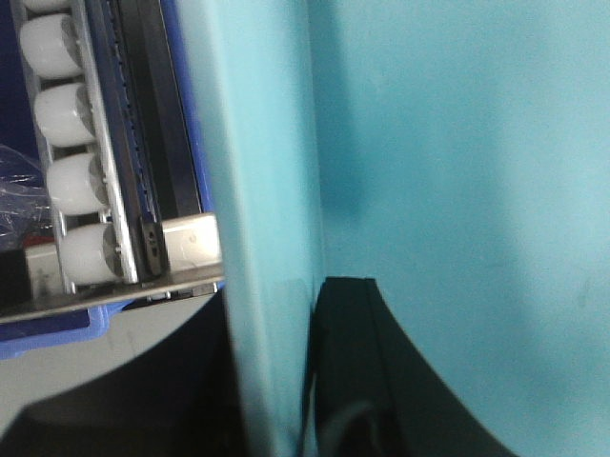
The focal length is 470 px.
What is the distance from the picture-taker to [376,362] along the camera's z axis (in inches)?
3.03

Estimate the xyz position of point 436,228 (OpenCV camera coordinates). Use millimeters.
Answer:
(46, 7, 150)

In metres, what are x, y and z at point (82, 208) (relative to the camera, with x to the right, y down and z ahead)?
(-0.107, 0.001, 0.242)

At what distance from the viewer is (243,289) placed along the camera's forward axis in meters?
0.066

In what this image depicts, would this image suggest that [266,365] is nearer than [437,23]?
Yes

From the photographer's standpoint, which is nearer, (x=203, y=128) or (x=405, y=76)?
(x=203, y=128)

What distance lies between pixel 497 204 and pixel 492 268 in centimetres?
2.1

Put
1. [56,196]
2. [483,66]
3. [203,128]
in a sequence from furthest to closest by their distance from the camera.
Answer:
[56,196] → [483,66] → [203,128]

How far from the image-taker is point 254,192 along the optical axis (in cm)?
6.8

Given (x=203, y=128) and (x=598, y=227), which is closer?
(x=203, y=128)

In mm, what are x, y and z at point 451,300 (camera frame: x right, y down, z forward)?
(52, 31, 154)

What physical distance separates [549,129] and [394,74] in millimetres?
52

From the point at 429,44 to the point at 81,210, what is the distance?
0.187m

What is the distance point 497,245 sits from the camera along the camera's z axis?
0.151 meters

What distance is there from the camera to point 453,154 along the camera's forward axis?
0.149m

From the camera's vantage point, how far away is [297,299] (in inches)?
3.48

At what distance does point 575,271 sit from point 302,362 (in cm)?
11.2

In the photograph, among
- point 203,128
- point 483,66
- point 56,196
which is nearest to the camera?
point 203,128

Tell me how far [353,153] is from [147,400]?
0.110 meters

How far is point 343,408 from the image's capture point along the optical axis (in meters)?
0.065

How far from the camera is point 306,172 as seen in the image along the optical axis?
12.7 cm

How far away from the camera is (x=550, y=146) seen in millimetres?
149

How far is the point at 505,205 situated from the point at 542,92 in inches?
1.45
